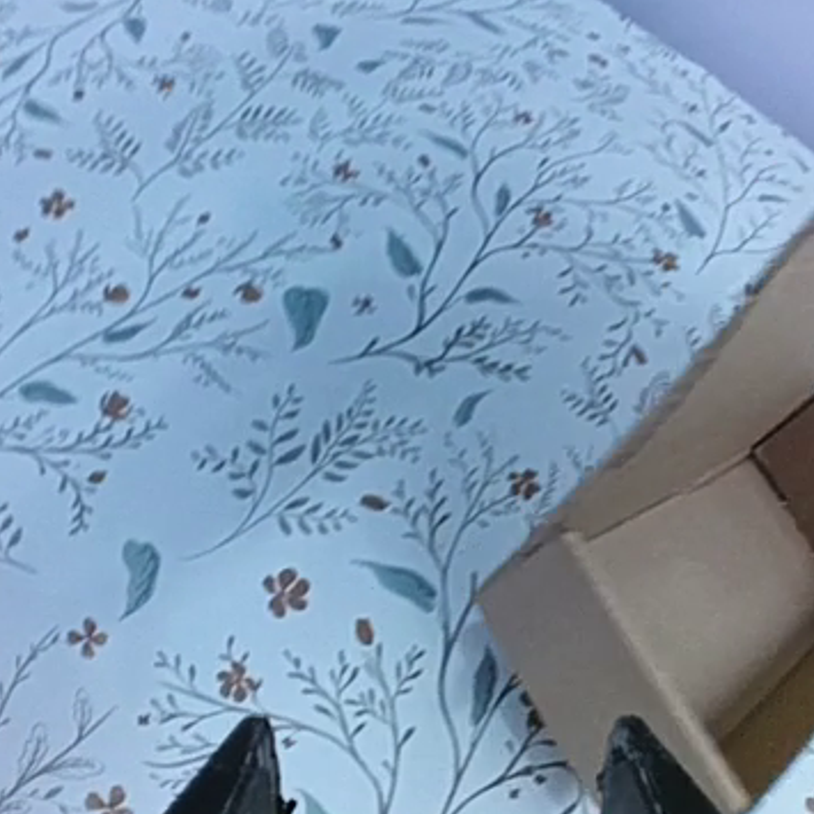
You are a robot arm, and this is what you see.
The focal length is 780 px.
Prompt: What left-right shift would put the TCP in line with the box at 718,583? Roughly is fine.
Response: right by 11 cm

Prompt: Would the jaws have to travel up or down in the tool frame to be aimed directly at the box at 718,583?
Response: down

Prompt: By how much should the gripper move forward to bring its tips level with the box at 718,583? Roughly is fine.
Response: 16 cm

